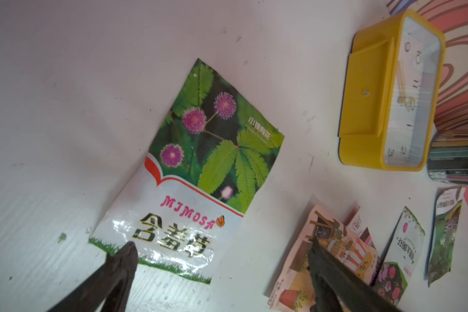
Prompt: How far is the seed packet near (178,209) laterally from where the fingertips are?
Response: left 0.033 metres

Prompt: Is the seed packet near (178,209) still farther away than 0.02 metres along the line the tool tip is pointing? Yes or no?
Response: yes

